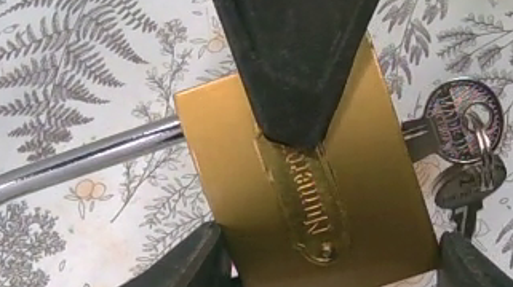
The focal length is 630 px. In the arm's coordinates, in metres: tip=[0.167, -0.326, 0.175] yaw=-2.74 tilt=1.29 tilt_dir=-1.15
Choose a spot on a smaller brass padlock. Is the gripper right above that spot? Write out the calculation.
Smaller brass padlock: at (326, 224)
Going straight down, the gripper lands at: (334, 242)
Gap right in the picture ≈ -0.001 m
Gap up in the picture ≈ 0.000 m
Picture right, in the arm's axes = (cos(yaw), sin(yaw)) = (cos(-2.74), sin(-2.74)) = (-0.920, -0.391)
Picture up, in the arm's axes = (-sin(yaw), cos(yaw)) = (0.391, -0.920)
Move = gap right × picture right + gap up × picture up = -0.001 × (-0.920, -0.391) + 0.000 × (0.391, -0.920) = (0.001, 0.000) m
Target = tip + move = (0.167, -0.326) + (0.001, 0.000) = (0.168, -0.326) m
Length of the move = √(0.001² + 0.000²) = 0.001 m
Lined up (within 0.02 m)? 0.001 < 0.02, so yes
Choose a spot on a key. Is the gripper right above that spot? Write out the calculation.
Key: at (440, 133)
Going straight down, the gripper lands at: (334, 242)
Gap right in the picture ≈ 0.024 m
Gap up in the picture ≈ 0.019 m
Picture right, in the arm's axes = (cos(yaw), sin(yaw)) = (cos(-2.74), sin(-2.74)) = (-0.920, -0.391)
Picture up, in the arm's axes = (-sin(yaw), cos(yaw)) = (0.391, -0.920)
Move = gap right × picture right + gap up × picture up = 0.024 × (-0.920, -0.391) + 0.019 × (0.391, -0.920) = (-0.015, -0.027) m
Target = tip + move = (0.167, -0.326) + (-0.015, -0.027) = (0.152, -0.353) m
Length of the move = √((-0.015)² + (-0.027)²) = 0.031 m
Lined up (within 0.02 m)? 0.031 ≥ 0.02, so no
